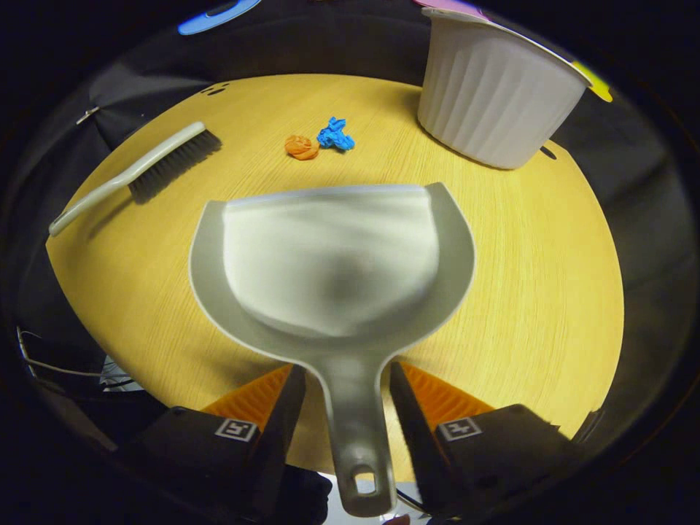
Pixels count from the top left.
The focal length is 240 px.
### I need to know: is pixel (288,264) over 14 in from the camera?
No.

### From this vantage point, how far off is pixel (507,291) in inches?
6.6 in.

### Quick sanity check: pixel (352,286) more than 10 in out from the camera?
No.

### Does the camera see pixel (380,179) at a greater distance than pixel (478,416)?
Yes.

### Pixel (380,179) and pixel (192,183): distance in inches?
8.6 in.

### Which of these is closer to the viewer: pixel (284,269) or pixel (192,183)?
Pixel (284,269).

